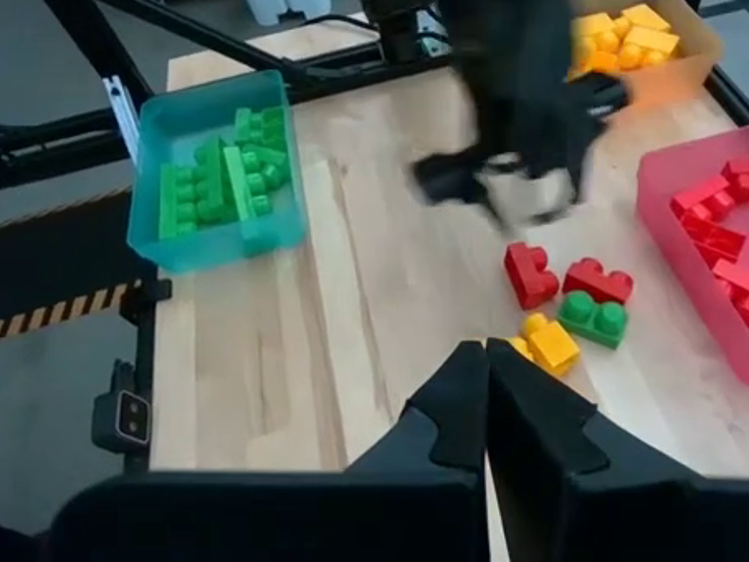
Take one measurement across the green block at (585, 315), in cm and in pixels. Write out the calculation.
Real size ≈ 6.3 cm
Edge pixels: (560, 306), (625, 329)
Apparent size = √((625 − 560)² + (329 − 306)²) = 69 px
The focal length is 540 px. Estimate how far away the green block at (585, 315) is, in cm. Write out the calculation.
Distance = focal length × real size / apparent size = 540 × 6.3 / 69 = 49.3 cm
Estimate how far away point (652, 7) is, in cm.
74.5
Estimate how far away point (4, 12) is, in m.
2.712
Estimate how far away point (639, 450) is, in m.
0.063
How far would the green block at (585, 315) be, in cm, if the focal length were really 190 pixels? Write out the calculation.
Distance = focal length × real size / apparent size = 190 × 6.3 / 69 = 17.3 cm
